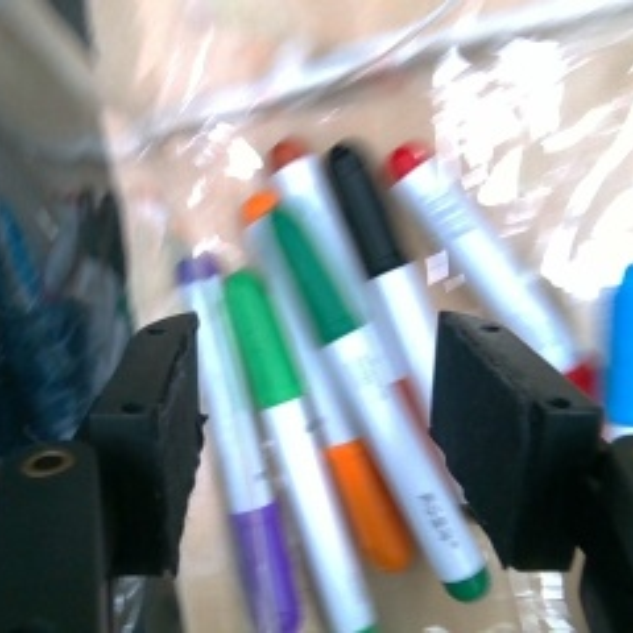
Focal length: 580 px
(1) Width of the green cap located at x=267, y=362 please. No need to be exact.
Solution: 15 millimetres
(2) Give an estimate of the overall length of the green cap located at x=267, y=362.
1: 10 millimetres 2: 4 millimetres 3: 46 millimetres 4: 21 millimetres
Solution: 3
